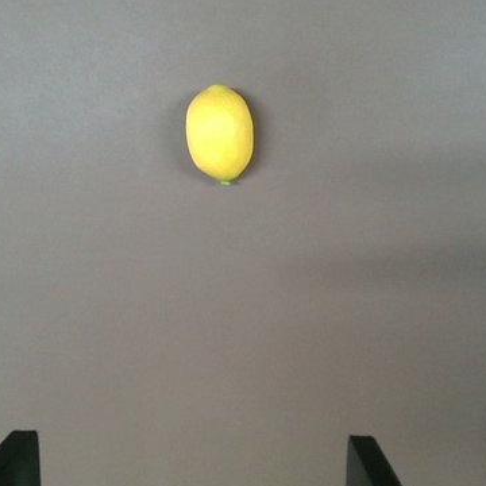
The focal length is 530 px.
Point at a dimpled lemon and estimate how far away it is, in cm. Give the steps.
Position in the image: (218, 112)
Opposite edges: (219, 85), (219, 180)
Size in pixels = 180 - 85 = 95 px
Actual size ~ 8.5 cm
Distance = focal length * actual size / size in pixels = 530 * 8.5 / 95 = 47.4 cm
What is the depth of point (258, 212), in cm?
54.3
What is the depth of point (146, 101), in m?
0.520
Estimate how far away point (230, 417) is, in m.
0.606
